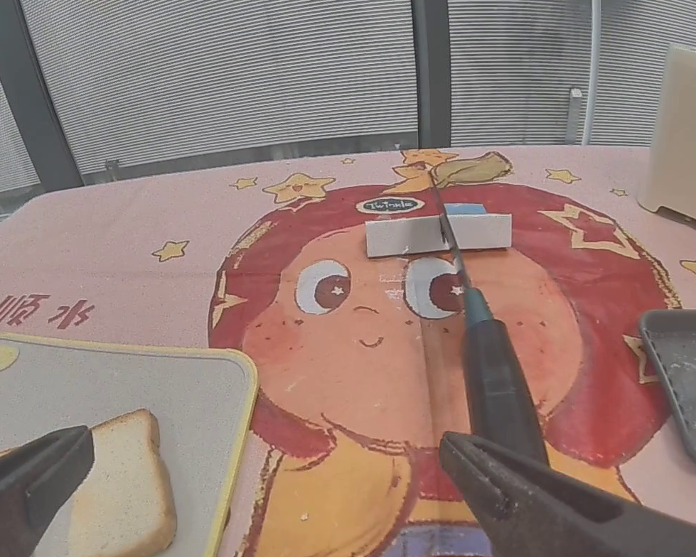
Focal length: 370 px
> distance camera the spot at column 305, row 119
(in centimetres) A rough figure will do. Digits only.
119
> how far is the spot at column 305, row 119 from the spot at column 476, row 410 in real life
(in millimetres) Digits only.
1230
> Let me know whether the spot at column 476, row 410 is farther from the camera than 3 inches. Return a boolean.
True
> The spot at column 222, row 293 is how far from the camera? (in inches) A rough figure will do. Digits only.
11
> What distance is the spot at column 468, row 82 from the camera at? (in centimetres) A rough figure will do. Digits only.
106
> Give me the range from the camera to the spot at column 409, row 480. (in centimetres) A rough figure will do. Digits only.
16
